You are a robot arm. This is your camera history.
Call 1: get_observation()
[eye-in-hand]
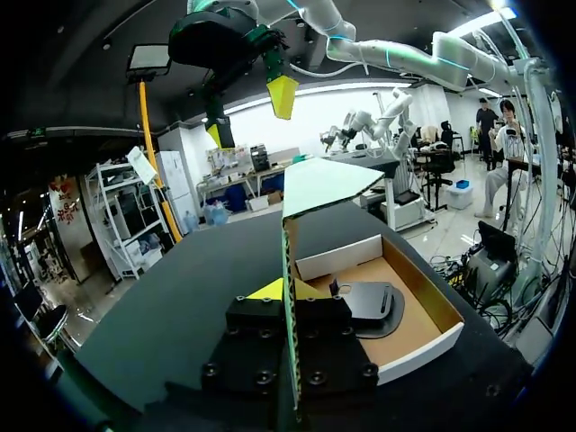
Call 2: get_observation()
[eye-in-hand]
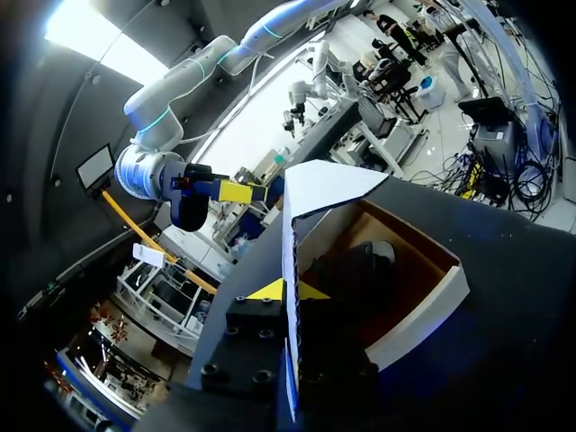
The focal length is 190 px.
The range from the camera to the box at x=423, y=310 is 8 centimetres.
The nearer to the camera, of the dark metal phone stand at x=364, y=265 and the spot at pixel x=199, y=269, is the dark metal phone stand at x=364, y=265.
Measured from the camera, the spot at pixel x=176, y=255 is 354 centimetres away.
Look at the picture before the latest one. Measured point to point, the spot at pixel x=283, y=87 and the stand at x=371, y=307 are 22 centimetres apart.
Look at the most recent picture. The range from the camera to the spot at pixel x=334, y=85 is 161 centimetres.
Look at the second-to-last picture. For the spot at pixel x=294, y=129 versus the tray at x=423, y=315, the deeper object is the spot at pixel x=294, y=129.
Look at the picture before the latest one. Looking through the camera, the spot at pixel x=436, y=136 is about 354 centimetres away.
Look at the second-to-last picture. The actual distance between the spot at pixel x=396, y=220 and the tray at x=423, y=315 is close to 167 centimetres.
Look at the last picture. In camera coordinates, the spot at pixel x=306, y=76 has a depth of 431 centimetres.
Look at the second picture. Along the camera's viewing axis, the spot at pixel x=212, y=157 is 460 centimetres out.
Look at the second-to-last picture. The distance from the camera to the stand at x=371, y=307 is 16 centimetres.
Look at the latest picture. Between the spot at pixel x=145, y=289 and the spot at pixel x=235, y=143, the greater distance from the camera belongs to the spot at pixel x=235, y=143.
